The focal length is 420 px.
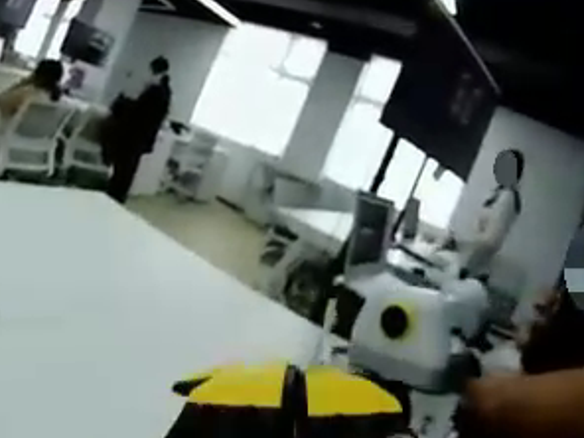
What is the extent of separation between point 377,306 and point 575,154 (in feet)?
13.709

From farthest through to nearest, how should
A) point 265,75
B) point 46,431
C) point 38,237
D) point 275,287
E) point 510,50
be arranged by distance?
point 265,75 → point 510,50 → point 275,287 → point 38,237 → point 46,431

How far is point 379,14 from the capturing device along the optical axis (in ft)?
11.781

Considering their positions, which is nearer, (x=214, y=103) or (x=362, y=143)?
(x=362, y=143)

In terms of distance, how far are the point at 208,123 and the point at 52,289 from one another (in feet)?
15.282

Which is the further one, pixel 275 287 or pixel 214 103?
pixel 214 103

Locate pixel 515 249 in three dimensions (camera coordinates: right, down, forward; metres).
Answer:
(2.100, 0.344, 3.544)

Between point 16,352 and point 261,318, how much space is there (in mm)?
559

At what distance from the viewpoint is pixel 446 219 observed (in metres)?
3.823

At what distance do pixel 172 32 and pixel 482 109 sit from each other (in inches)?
204.42

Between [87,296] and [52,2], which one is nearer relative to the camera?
[87,296]

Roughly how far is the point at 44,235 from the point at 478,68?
4.055ft

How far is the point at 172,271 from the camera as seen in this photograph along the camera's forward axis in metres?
0.973

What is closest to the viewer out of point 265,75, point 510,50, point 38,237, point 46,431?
point 46,431

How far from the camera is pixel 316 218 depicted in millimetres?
2554

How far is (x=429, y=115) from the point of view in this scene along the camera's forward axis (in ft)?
3.285

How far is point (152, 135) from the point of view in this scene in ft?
10.728

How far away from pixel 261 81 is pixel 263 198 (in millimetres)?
1474

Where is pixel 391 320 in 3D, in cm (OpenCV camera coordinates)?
(6.7, 7.1, 27.6)

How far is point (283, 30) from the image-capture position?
482.9 centimetres

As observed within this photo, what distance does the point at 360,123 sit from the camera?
174.45 inches

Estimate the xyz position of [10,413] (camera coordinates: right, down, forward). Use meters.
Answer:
(-0.319, 0.236, 0.363)

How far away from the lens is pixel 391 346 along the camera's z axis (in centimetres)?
27.4
